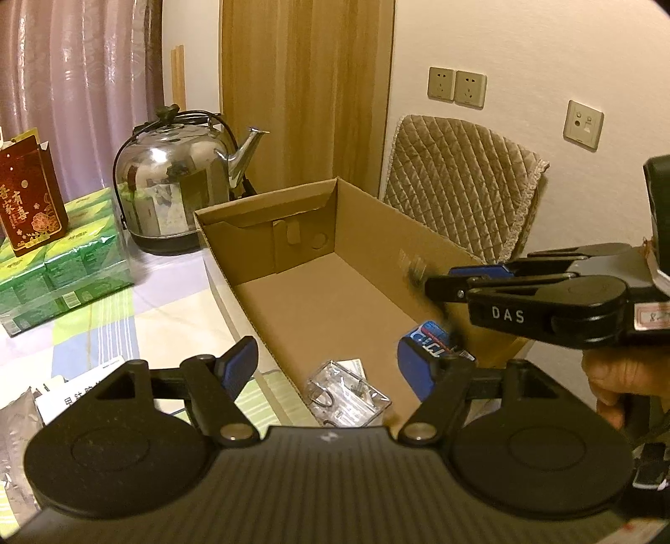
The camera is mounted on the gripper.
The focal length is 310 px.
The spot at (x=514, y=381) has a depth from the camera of 3 in.
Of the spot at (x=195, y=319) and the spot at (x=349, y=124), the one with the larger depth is the spot at (x=349, y=124).
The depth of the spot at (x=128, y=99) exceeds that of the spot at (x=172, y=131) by 21 in.
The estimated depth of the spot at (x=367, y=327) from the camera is 15 in.
